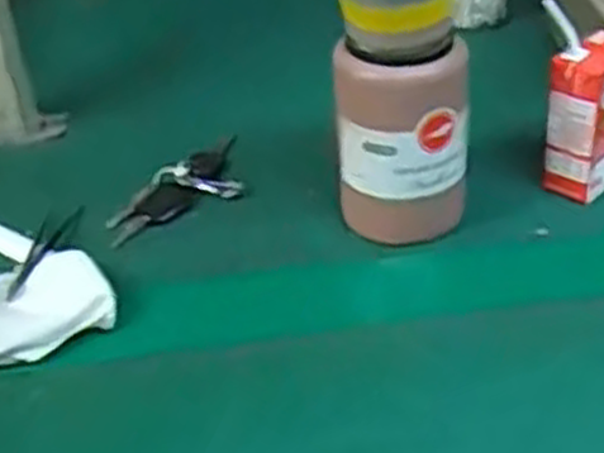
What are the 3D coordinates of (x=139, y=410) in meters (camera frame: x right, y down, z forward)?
(-0.092, 0.105, 0.577)

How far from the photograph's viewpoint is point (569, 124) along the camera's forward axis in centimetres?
69.7

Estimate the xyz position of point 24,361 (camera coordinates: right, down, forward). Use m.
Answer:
(-0.166, 0.082, 0.617)

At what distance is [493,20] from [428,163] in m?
0.358

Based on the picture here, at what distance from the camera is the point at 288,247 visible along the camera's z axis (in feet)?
2.371

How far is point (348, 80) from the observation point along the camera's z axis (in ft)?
2.123

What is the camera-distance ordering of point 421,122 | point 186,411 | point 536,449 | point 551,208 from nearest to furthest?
1. point 536,449
2. point 186,411
3. point 421,122
4. point 551,208

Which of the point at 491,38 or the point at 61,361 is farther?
the point at 491,38

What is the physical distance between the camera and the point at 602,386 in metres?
0.543

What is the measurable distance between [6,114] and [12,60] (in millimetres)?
44

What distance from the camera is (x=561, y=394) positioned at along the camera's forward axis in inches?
21.28

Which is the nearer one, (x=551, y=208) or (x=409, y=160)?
(x=409, y=160)

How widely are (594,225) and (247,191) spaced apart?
0.852 ft

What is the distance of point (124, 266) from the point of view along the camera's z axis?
27.20 inches

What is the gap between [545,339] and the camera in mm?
580

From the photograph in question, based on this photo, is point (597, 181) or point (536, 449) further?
point (597, 181)

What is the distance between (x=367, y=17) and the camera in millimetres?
616

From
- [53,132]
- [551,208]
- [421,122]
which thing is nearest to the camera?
[421,122]

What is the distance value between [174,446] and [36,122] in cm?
40.2

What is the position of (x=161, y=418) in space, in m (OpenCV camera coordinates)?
(-0.079, 0.108, 0.569)

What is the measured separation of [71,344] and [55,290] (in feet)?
0.150

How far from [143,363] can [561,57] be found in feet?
1.126

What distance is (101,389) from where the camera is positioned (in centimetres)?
60.3
